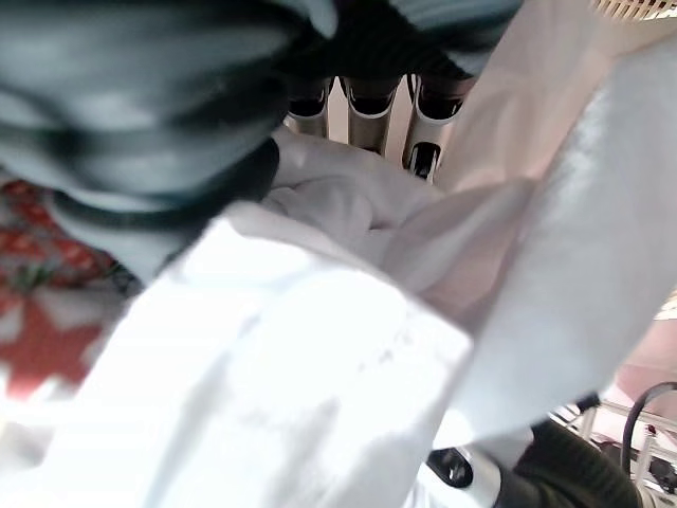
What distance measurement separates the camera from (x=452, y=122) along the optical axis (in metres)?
0.11

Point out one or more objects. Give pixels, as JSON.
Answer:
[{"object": "cloth", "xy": [286, 391]}]

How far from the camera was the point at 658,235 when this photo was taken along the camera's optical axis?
0.09 metres

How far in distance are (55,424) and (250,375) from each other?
56 mm

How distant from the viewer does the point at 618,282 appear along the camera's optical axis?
86 mm

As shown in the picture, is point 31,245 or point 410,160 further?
point 410,160

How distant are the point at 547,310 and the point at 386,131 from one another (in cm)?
7.4

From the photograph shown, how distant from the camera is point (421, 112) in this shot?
106 millimetres

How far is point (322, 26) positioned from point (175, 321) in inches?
2.41

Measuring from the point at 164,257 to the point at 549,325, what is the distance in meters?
0.09

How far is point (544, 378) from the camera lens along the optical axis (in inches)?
3.37

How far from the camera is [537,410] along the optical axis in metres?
0.09

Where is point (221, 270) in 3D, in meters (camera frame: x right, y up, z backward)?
(-0.021, 0.000, -0.068)

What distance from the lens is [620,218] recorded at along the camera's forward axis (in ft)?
0.29

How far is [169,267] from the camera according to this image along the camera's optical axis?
0.07m

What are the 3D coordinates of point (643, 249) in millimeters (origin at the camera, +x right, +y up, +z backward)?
(83, 5, -86)

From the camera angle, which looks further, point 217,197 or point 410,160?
point 410,160

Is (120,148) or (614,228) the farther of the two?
(614,228)
